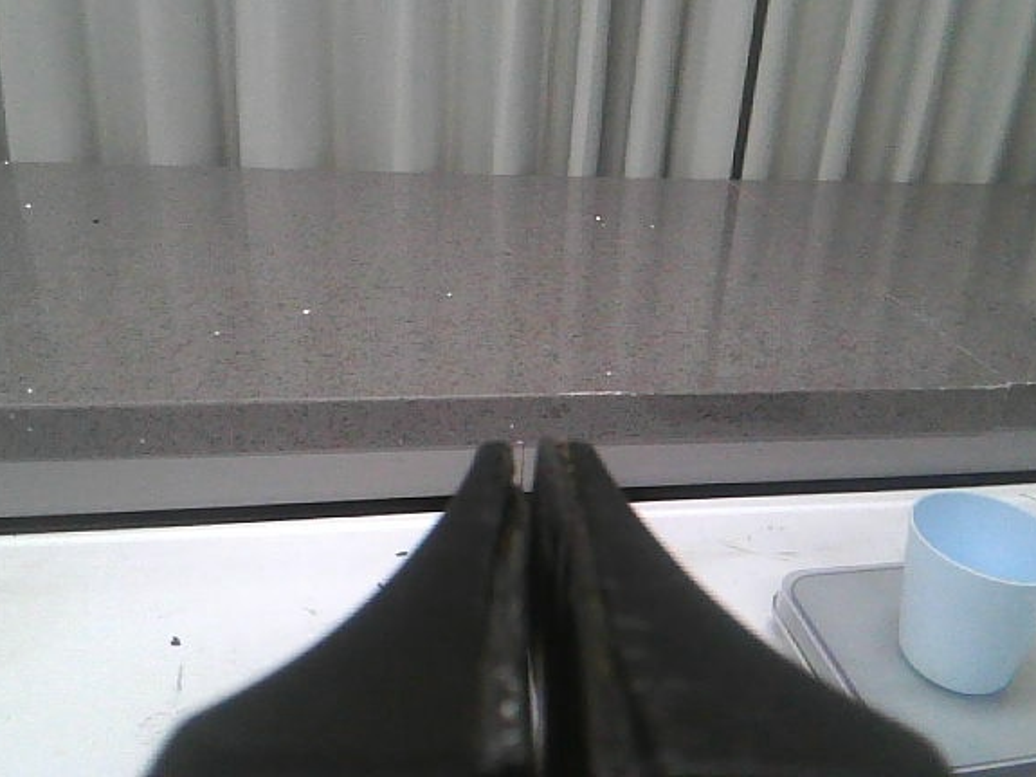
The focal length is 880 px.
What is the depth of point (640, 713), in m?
0.062
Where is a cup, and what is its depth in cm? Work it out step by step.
Location: (981, 590)
Edges: (948, 689), (1002, 501)
Size in pixels = √((1002 - 948)² + (689 - 501)²) = 196 px
Actual size ≈ 10.2 cm
Depth = focal length × actual size / size in pixels = 880 × 10.2 / 196 = 45.8 cm
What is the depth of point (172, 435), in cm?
59.1
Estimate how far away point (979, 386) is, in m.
0.675
